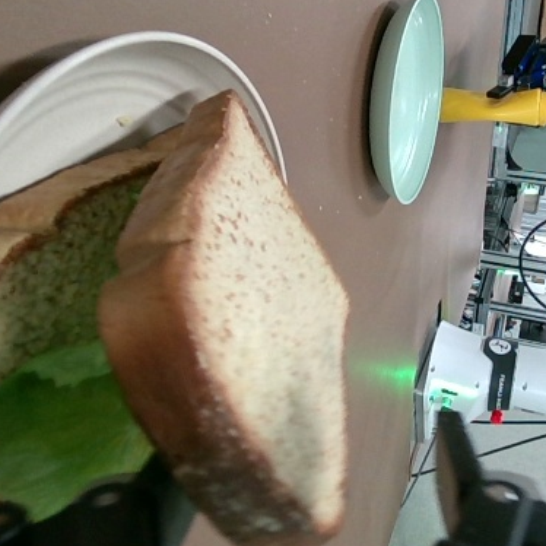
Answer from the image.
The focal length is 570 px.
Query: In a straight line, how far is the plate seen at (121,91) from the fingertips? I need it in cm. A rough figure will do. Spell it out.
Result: fourteen centimetres
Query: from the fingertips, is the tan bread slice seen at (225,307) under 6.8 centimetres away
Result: yep
